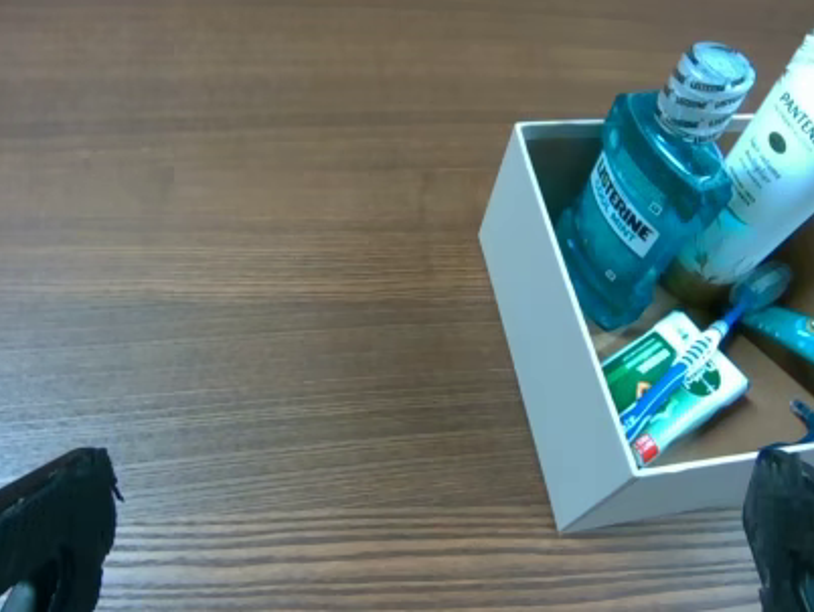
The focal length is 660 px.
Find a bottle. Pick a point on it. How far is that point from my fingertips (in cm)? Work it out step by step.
Where the fingertips would meet: pixel (427, 482), depth ≈ 9.5 cm
Bottle: pixel (657, 193), depth ≈ 30.6 cm
Ahead = object depth - fingertip depth = 30.6 - 9.5 = 21.1 cm
Right of the fingertips ≈ 10.5 cm
Down from the fingertips ≈ -6.0 cm
Straight-line distance = √(ahead² + right² + down²) = √(21.1² + 10.5² + (-6.0)²) = 24.3 cm
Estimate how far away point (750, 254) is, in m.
0.36
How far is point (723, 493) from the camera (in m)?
0.30
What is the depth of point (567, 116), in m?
0.50
